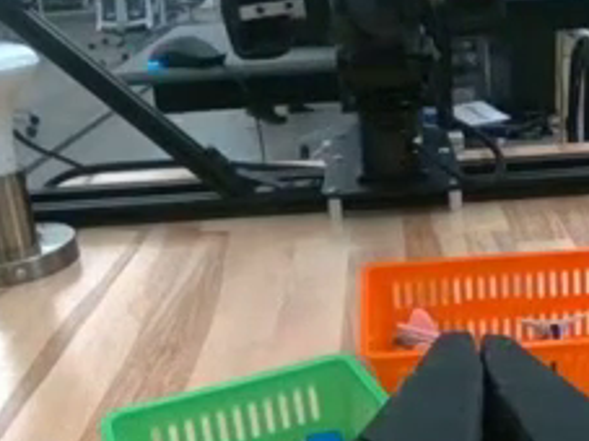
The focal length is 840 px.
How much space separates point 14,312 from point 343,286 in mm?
234

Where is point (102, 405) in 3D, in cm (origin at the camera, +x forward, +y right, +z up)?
(48.6, -10.5, -10.4)

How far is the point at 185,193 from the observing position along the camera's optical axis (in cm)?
79.9

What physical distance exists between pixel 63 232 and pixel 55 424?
0.282 metres

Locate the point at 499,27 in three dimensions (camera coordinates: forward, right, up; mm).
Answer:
(556, 139, 130)

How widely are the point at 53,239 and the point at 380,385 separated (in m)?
0.431

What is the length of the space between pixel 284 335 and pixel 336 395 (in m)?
0.162

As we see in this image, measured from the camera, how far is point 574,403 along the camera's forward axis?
79 millimetres

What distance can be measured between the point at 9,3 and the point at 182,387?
40.3cm

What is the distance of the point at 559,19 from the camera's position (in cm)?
113.6

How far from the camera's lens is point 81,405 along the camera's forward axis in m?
0.489

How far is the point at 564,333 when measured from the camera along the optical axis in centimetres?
47.3

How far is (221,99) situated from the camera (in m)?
1.162

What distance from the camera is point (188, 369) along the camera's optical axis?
1.682 feet

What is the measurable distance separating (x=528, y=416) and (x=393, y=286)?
407mm

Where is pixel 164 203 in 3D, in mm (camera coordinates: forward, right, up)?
(783, -114, 15)

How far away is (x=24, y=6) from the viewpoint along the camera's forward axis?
0.744 meters

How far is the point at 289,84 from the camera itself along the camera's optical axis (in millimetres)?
1099
